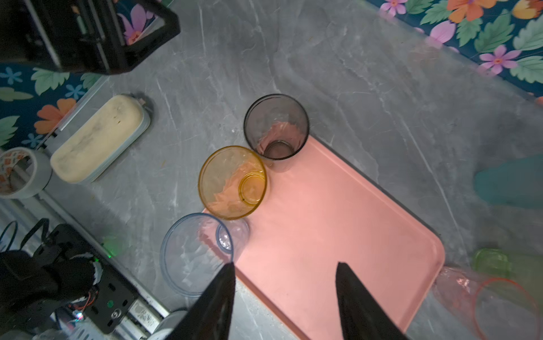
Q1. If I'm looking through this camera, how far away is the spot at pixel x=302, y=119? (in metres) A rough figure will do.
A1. 0.25 metres

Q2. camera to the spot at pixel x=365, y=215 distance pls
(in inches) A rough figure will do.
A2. 14 inches

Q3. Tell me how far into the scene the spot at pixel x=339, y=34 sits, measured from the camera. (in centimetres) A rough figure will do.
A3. 42 centimetres

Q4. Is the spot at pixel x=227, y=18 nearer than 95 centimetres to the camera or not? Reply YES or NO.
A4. YES

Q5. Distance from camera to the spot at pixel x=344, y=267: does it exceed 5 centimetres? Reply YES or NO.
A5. YES

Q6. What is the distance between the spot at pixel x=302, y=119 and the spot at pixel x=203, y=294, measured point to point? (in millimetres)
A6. 207 millimetres

